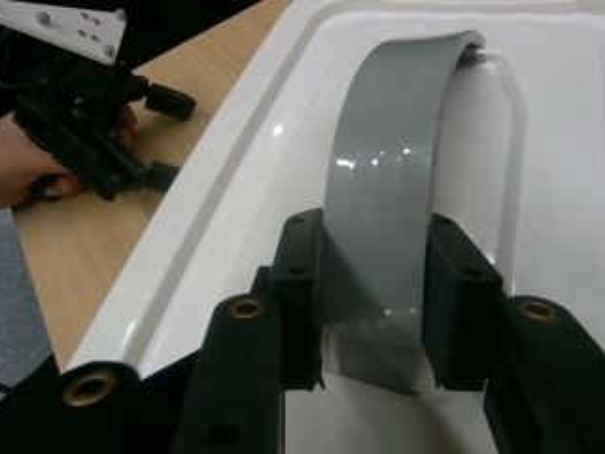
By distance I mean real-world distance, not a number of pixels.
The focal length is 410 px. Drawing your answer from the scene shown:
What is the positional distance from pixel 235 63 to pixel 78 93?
18.2 centimetres

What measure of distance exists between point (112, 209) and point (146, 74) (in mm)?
179

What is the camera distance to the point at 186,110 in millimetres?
381

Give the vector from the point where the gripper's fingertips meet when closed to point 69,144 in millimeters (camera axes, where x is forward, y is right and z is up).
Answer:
(169, -170, 61)

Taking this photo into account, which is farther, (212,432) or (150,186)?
(150,186)

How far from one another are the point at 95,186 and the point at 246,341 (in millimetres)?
263

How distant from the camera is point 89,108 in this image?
11.68 inches

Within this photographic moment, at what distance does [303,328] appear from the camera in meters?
0.08

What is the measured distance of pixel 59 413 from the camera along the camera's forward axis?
0.178 ft

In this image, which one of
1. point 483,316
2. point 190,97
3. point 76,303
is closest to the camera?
point 483,316

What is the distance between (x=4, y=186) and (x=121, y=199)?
0.08 metres

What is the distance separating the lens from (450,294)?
0.07 meters

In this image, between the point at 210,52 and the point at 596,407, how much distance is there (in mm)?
469

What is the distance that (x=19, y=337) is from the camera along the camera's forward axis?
3.392 ft

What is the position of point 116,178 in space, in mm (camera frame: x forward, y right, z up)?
(285, -126, 33)

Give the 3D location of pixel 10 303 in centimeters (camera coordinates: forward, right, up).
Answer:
(109.4, -74.9, -19.7)

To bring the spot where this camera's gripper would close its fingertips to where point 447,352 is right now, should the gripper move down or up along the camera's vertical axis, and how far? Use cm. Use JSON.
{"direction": "down", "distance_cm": 1.7}

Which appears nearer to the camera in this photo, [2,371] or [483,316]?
[483,316]

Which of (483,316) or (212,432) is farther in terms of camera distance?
(483,316)

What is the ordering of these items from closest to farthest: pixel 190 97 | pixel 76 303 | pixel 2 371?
1. pixel 76 303
2. pixel 190 97
3. pixel 2 371

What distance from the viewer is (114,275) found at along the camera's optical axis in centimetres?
31.0

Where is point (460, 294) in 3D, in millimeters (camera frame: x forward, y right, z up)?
(72, 28, -12)

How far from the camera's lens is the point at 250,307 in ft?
0.24

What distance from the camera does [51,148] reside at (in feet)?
0.94

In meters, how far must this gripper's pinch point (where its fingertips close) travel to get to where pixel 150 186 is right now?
0.23

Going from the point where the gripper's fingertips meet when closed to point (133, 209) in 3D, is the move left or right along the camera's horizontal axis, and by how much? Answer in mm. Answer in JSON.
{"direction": "left", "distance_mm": 153}

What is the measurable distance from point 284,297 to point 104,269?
280 millimetres
